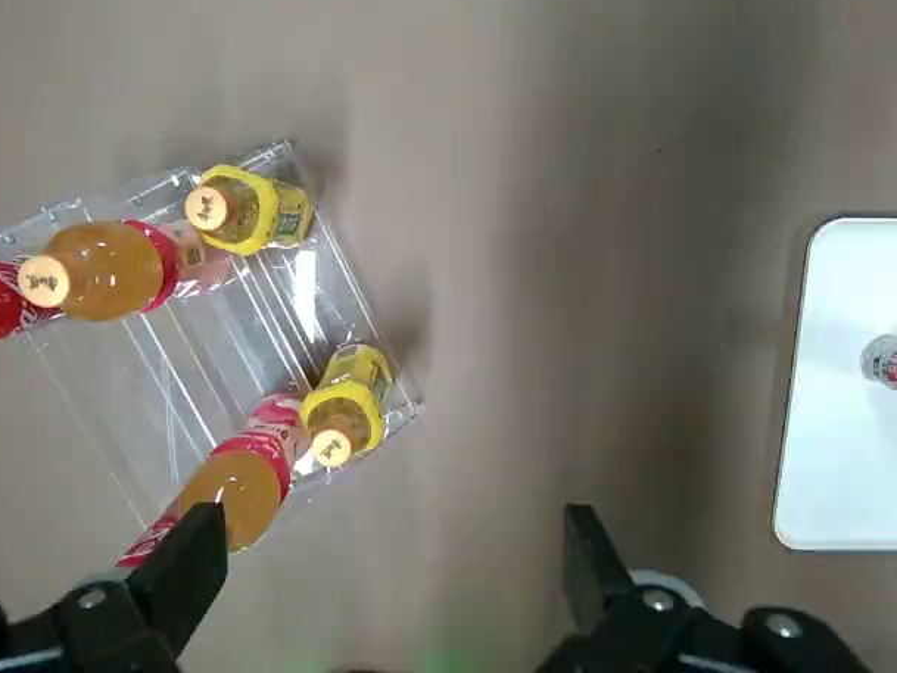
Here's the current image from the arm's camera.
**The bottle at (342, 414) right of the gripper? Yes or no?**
No

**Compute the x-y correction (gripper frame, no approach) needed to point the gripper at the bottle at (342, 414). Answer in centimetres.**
Left by 6.2 centimeters, down by 5.2 centimeters

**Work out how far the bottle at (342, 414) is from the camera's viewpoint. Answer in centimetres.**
43.9 centimeters

